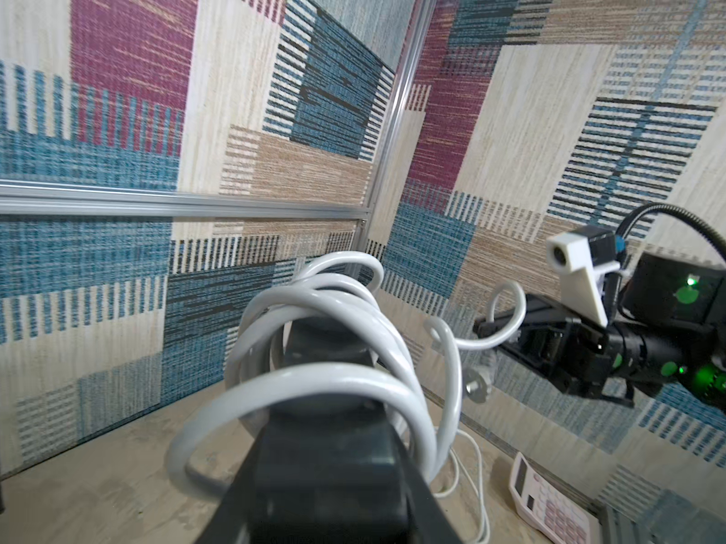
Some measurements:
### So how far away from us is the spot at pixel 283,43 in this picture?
19.2 inches.

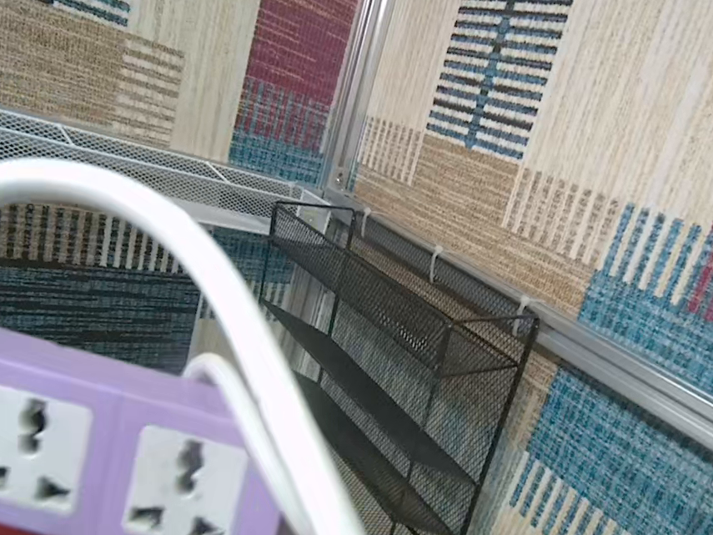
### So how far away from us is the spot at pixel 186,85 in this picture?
27.9 inches.

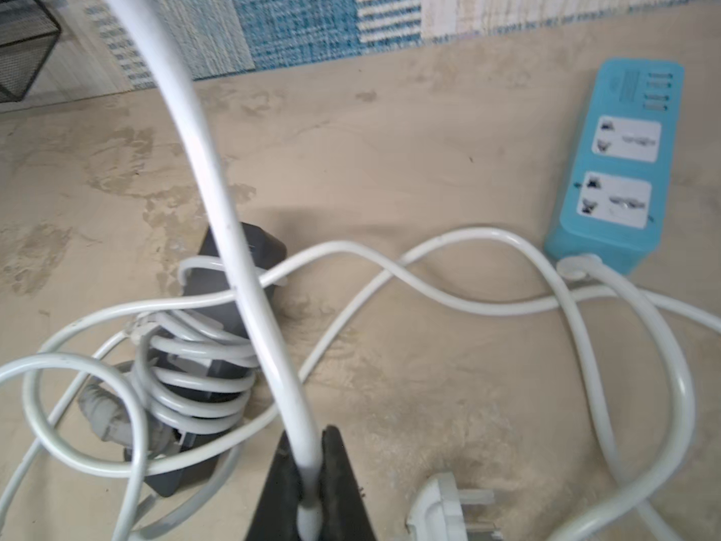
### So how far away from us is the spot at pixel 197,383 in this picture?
7.5 inches.

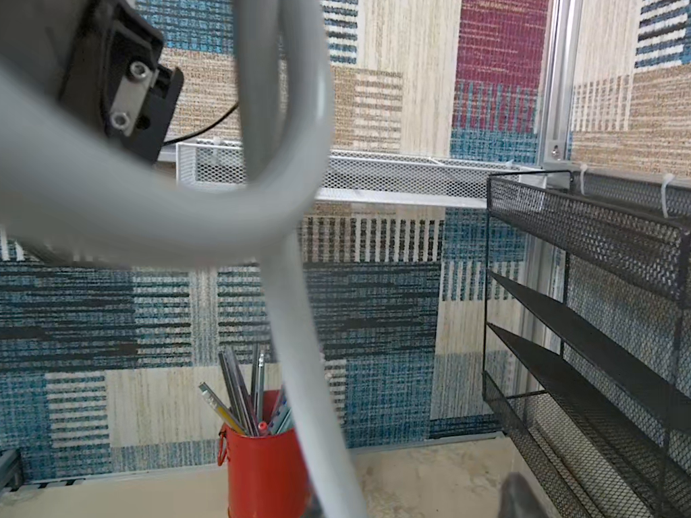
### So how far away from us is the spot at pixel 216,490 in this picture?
24.2 inches.

